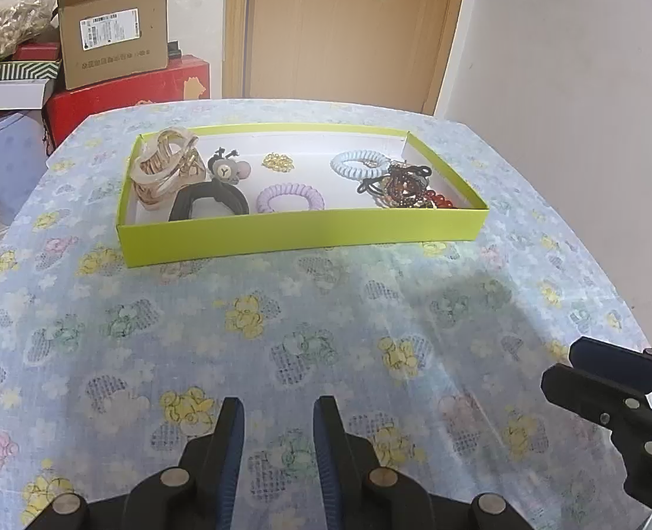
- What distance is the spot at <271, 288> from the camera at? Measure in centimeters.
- 21.6 centimetres.
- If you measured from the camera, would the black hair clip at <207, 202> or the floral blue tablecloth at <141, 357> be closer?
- The floral blue tablecloth.
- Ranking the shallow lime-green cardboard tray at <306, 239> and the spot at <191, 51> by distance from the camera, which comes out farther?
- The spot at <191, 51>.
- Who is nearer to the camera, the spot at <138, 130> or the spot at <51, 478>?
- The spot at <51, 478>.
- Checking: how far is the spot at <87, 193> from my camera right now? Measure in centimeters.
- 26.5 centimetres.
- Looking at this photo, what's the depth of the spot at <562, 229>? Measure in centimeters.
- 36.6 centimetres.
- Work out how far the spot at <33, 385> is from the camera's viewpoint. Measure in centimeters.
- 13.6 centimetres.
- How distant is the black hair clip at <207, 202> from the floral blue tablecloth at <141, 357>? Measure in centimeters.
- 14.0 centimetres.
